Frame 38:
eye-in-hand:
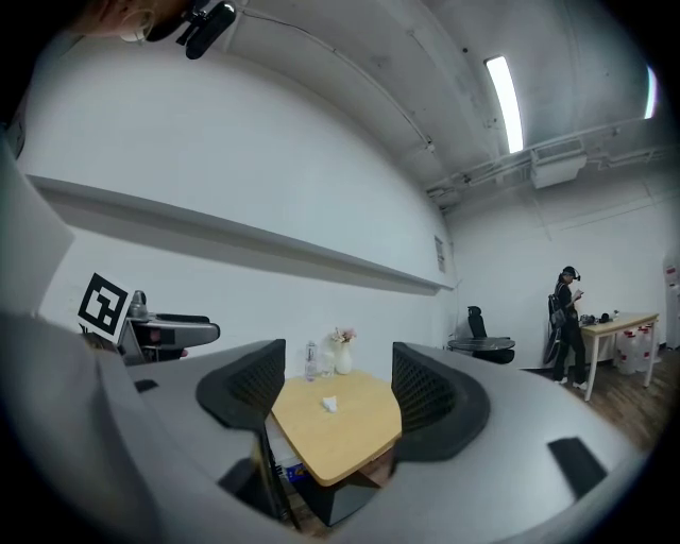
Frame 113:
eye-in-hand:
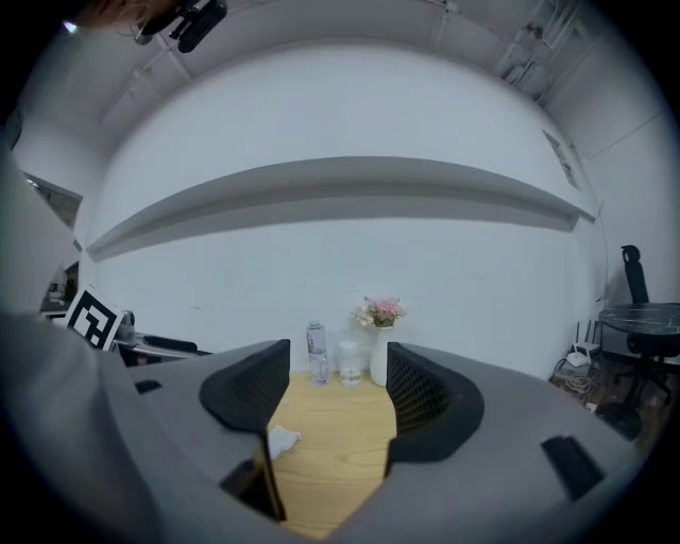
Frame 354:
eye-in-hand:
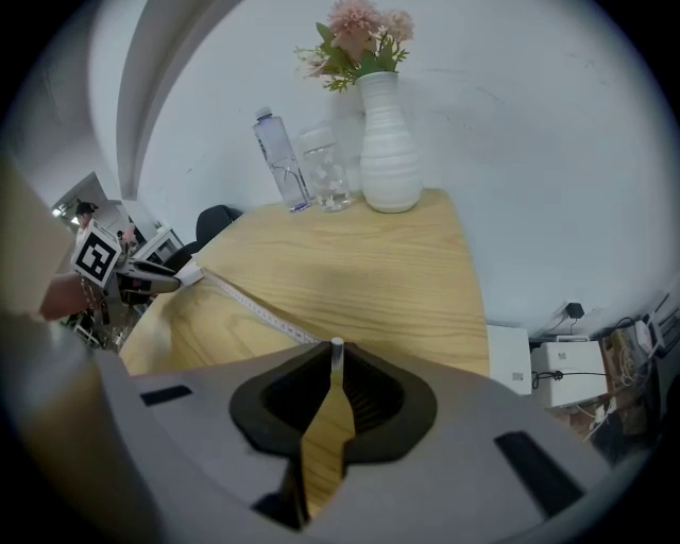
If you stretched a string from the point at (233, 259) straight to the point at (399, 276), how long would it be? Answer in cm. 29.2
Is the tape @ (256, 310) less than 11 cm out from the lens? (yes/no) no
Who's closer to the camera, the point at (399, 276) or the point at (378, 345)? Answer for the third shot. point at (378, 345)
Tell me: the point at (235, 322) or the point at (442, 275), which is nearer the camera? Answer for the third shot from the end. point at (235, 322)
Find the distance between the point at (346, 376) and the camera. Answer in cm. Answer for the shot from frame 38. 84.5
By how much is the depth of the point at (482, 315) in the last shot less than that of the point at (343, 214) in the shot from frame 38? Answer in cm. 93.4
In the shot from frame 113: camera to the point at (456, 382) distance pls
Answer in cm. 4.2
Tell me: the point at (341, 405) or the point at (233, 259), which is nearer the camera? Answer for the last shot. point at (341, 405)
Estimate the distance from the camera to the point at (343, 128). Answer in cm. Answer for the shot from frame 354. 26.7
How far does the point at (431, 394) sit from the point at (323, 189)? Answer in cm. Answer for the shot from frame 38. 108.0
